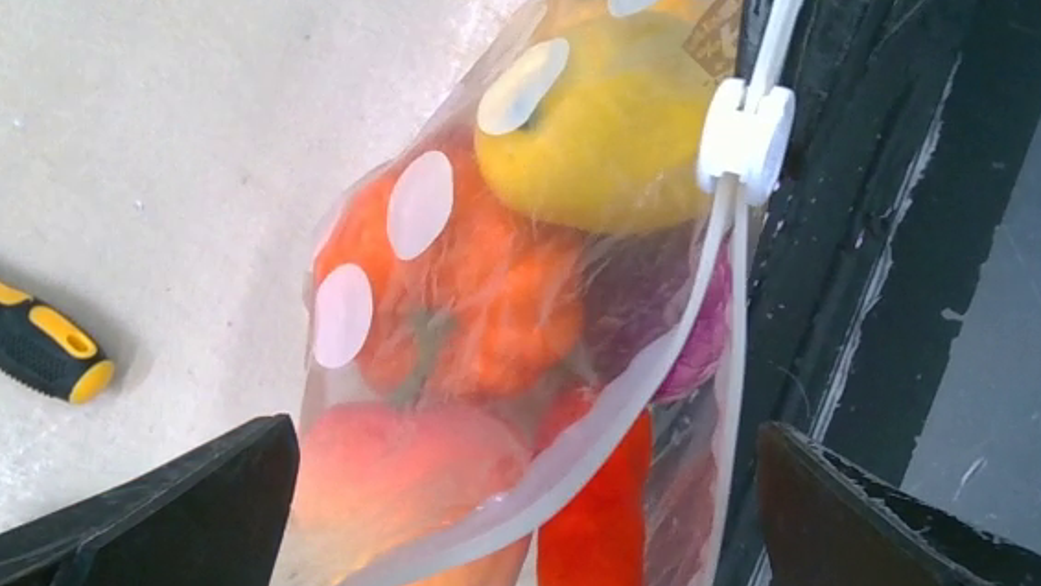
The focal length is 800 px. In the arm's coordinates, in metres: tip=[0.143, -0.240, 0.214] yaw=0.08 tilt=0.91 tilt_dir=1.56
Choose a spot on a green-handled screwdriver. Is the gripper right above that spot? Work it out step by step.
Green-handled screwdriver: at (28, 338)
Spot straight below the gripper: (491, 389)
Error right in the image ≈ -0.176 m
Error up in the image ≈ 0.020 m
Image right, in the arm's axes = (cos(yaw), sin(yaw)) = (cos(0.08), sin(0.08)) = (0.997, 0.080)
Image up, in the arm's axes = (-sin(yaw), cos(yaw)) = (-0.080, 0.997)
Move = error right × image right + error up × image up = -0.176 × (0.997, 0.080) + 0.020 × (-0.080, 0.997) = (-0.177, 0.006) m
Target = tip + move = (0.143, -0.240) + (-0.177, 0.006) = (-0.034, -0.234) m
Distance to move = √((-0.177)² + 0.006²) = 0.177 m
Lined up (within 0.02 m)? 0.177 ≥ 0.02, so no
